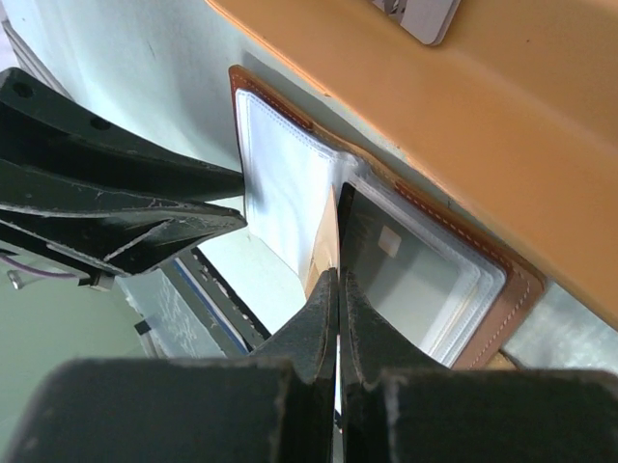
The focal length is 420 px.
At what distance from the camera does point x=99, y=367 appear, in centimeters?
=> 3.4 cm
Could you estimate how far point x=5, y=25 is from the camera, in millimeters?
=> 677 mm
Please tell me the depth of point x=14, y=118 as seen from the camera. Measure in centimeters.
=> 20.2 cm
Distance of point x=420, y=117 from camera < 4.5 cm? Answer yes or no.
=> No
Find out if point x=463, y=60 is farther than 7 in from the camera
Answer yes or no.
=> No
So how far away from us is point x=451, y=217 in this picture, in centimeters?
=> 13.0 cm
